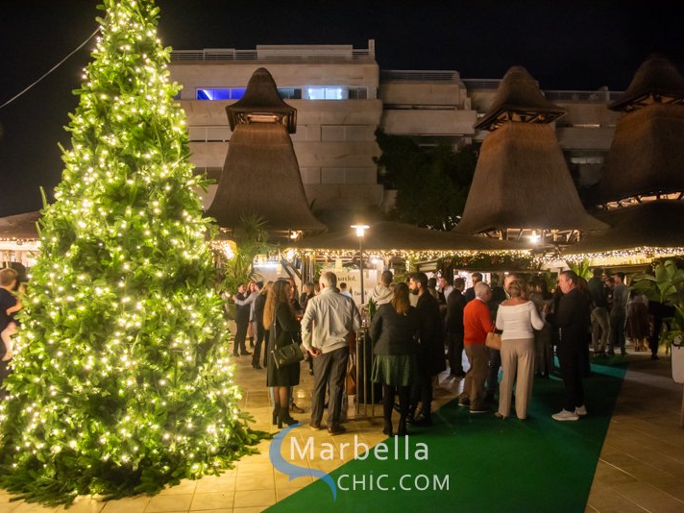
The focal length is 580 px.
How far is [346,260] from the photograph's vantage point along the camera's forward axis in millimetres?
20894

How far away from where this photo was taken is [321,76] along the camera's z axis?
116 feet

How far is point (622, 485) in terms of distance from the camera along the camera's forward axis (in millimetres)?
4714

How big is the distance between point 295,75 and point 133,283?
1272 inches

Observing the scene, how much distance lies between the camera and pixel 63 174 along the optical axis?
207 inches

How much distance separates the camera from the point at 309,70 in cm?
3519

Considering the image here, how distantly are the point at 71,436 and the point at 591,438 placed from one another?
5149 mm

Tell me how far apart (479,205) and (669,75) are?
902 cm

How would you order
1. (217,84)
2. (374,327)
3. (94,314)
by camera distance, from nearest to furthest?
(94,314) < (374,327) < (217,84)

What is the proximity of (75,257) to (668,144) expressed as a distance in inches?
908

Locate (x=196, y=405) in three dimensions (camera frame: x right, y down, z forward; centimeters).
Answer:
(-129, 133, 520)

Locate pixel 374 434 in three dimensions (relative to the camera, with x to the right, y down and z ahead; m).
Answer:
(0.36, 1.99, 6.47)

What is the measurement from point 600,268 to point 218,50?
26306mm

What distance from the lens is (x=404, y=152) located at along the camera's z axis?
31.6 metres

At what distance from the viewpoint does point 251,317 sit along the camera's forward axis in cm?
1314

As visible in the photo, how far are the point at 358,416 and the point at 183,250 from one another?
3354 mm

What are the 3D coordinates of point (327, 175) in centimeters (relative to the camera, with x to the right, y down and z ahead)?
(-88, -484, 3460)

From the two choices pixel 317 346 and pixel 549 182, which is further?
pixel 549 182

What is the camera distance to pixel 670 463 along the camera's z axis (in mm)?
5264

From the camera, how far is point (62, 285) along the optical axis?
4971 millimetres

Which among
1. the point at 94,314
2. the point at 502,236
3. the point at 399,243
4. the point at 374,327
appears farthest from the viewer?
the point at 502,236

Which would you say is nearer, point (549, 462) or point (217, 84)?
point (549, 462)
